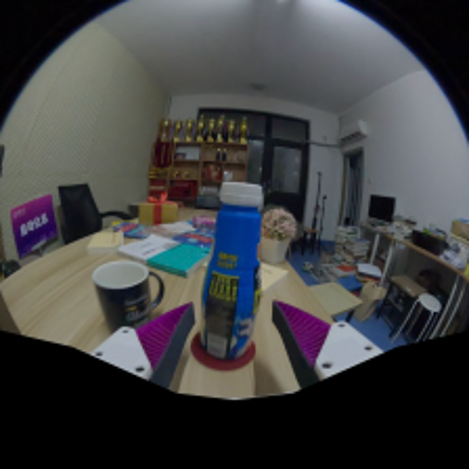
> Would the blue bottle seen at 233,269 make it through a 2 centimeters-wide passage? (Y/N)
N
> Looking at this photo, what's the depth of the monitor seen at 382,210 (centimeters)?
around 197.8 centimeters
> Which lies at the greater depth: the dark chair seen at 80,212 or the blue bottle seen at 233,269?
the dark chair
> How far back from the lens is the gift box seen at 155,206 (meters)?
around 0.817 meters
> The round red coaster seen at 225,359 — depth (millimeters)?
around 148 millimeters
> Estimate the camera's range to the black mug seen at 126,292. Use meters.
around 0.163 meters
